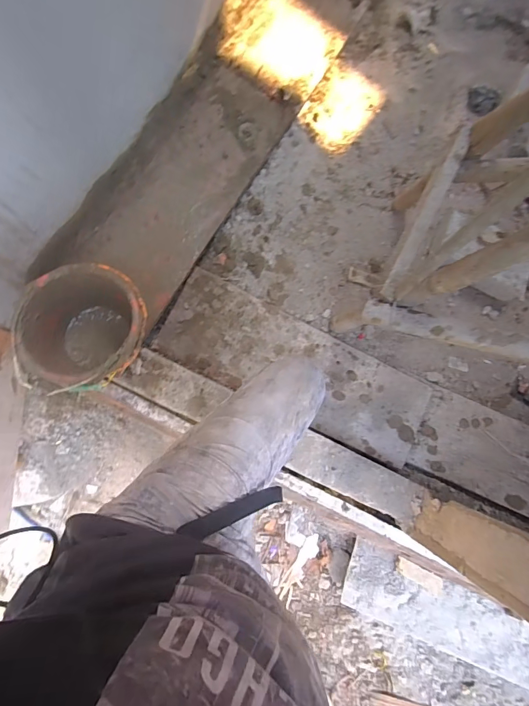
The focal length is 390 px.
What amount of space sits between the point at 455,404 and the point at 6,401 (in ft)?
4.654

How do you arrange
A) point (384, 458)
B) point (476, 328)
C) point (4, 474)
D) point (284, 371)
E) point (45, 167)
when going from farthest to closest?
point (384, 458), point (4, 474), point (45, 167), point (476, 328), point (284, 371)

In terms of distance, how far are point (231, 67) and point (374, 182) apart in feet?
2.155

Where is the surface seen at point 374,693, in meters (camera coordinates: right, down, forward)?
(0.383, 1.186, 1.356)

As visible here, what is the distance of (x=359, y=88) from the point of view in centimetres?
147.6

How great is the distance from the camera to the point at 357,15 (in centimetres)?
155.0

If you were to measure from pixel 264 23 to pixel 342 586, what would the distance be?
2026 millimetres

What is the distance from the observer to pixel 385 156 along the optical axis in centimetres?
148.3

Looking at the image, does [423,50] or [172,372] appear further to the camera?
[423,50]

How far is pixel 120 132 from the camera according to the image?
1.126 meters

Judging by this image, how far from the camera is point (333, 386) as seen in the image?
1320mm

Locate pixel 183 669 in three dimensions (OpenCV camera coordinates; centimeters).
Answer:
(-5.1, 19.8, 24.3)

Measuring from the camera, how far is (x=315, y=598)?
4.423ft

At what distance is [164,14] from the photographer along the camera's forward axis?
1.067 metres

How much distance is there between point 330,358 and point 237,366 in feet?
1.045

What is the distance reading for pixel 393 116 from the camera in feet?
4.981

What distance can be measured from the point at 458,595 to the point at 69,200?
5.596 ft

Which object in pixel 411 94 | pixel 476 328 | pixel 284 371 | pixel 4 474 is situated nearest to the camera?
pixel 284 371

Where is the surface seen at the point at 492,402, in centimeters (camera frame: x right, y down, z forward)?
(81.2, 17.8, 138.7)

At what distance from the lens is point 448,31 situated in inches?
61.83

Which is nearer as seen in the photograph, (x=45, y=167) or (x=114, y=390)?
(x=45, y=167)

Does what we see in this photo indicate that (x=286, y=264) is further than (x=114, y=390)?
Yes

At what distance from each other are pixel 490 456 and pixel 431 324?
731 millimetres
